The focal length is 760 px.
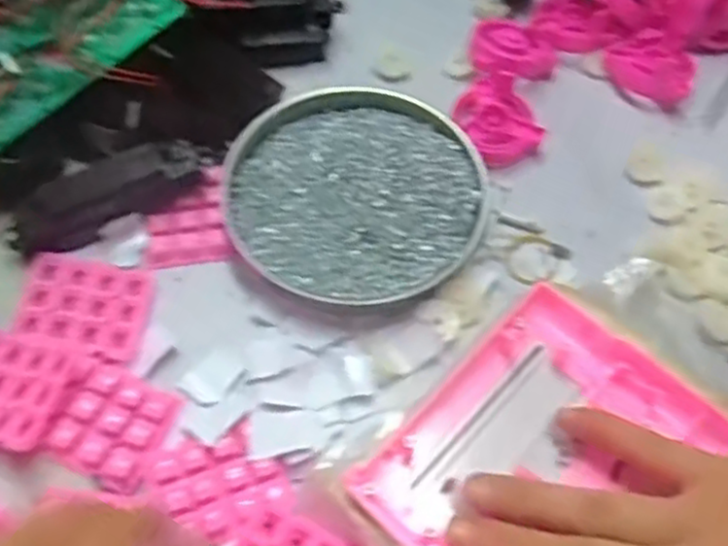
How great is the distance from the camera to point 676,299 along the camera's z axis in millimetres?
393

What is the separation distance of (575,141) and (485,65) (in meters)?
0.07

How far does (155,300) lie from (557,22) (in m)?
0.30

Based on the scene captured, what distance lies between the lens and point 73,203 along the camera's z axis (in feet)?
1.24

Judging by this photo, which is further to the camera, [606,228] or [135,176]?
[606,228]

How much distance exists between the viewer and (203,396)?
36.1cm

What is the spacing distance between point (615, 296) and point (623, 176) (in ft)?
0.28

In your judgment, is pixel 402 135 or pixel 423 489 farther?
pixel 402 135

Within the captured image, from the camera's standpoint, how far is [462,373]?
33.8 cm

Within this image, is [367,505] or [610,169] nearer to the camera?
[367,505]

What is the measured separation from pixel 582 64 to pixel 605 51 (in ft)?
0.05

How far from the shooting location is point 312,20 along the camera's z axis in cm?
45.9

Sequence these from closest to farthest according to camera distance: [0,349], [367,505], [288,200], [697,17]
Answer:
[367,505]
[0,349]
[288,200]
[697,17]

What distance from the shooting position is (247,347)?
1.229 feet

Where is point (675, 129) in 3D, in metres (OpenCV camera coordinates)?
(0.188, -0.087, 0.456)

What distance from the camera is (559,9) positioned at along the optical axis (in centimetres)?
48.0

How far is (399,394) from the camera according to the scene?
1.201 ft

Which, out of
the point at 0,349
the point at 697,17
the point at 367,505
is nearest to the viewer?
the point at 367,505

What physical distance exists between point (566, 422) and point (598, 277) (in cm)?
10.8

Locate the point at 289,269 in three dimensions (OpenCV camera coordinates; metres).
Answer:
(-0.038, -0.002, 0.389)

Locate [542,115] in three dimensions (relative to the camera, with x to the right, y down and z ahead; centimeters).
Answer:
(10.7, -9.5, 45.2)

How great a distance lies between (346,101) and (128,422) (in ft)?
0.70

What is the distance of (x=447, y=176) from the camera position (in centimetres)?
40.9
